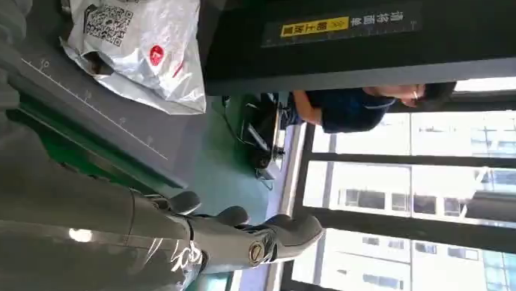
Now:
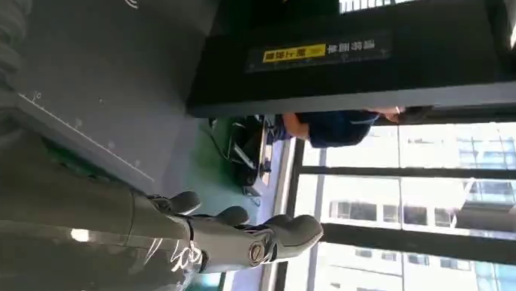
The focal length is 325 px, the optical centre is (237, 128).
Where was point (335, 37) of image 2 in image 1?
[359, 10]
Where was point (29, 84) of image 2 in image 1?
[37, 51]
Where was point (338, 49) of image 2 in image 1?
[362, 21]
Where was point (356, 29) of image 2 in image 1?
[381, 1]
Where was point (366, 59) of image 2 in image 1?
[393, 32]
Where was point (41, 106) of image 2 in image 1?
[50, 75]
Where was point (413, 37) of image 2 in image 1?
[447, 8]
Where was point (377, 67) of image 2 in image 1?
[405, 41]
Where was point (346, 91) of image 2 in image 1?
[371, 66]
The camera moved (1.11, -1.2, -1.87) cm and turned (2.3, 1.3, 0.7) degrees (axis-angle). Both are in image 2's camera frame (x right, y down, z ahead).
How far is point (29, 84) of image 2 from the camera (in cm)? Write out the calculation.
Match in image 1: (37, 51)
Lens distortion: small
Corrected for the turn = (37, 51) rotated by (-2.3, -1.3, -0.7) degrees = (28, 66)
Disparity in y = 66 − 84 = -18 px
Pixels from centre = 66 − 128 = -62 px
Depth = (focal length × move down − pixels from centre × move ahead) ÷ disparity = (325 × (-1.2) − (-62) × (-1.87)) ÷ (-18) = (-390 − 115.94) ÷ (-18) = -505.94 ÷ (-18) = 28.1 cm
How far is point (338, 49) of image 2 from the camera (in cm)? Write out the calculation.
Match in image 1: (362, 21)
Lens distortion: small
Corrected for the turn = (362, 21) rotated by (-2.3, -1.3, -0.7) degrees = (351, 35)
Disparity in y = 35 − 49 = -14 px
Pixels from centre = 35 − 128 = -93 px
Depth = (focal length × move down − pixels from centre × move ahead) ÷ disparity = (325 × (-1.2) − (-93) × (-1.87)) ÷ (-14) = (-390 − 173.91) ÷ (-14) = -563.91 ÷ (-14) = 40.3 cm
